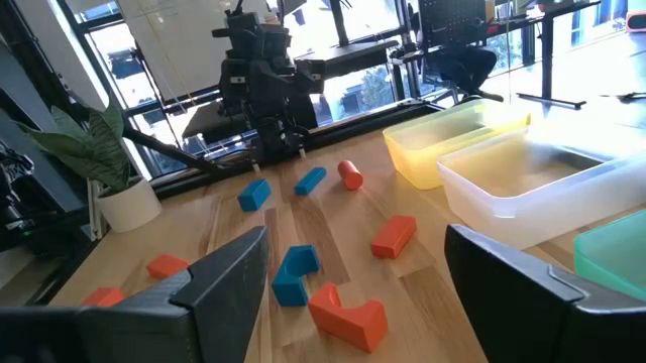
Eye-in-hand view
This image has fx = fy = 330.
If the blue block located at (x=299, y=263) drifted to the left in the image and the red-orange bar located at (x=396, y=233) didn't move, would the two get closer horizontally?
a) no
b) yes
a
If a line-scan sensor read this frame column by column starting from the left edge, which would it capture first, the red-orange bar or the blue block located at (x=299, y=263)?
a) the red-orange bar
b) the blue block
b
